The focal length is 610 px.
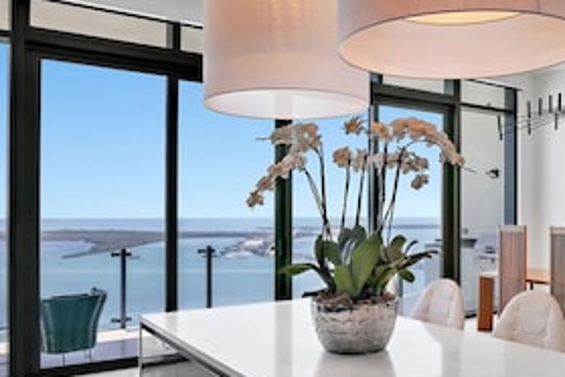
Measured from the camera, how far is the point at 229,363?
196 centimetres

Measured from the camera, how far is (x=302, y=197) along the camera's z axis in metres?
5.48

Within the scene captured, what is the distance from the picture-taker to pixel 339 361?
6.39ft

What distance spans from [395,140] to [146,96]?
3607mm

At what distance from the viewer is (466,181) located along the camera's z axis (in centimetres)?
693

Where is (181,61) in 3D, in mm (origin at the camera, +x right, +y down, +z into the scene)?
(-790, -1024, 5229)

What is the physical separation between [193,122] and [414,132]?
355cm

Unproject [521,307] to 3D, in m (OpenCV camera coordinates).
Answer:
(1.02, 0.50, 2.47)

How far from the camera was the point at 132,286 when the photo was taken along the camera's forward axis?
5472 millimetres

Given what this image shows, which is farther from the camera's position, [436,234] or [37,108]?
[436,234]

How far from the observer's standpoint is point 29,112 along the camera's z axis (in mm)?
4665

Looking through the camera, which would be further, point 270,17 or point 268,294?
point 268,294

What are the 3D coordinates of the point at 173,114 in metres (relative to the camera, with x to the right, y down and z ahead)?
(-0.84, -0.58, 5.13)

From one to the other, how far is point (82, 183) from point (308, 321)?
10.7 ft

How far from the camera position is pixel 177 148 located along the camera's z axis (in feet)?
16.7

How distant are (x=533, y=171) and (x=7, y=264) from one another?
19.5ft

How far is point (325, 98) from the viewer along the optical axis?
2371 mm

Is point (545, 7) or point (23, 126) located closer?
point (545, 7)

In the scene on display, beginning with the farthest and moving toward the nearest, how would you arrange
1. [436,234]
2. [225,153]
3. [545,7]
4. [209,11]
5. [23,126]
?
[436,234] > [225,153] > [23,126] > [209,11] > [545,7]

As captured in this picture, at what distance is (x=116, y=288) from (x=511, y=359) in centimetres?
436

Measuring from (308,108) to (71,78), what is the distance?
3113 millimetres

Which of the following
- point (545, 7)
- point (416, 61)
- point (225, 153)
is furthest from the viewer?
point (225, 153)

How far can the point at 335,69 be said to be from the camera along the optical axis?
2123 millimetres
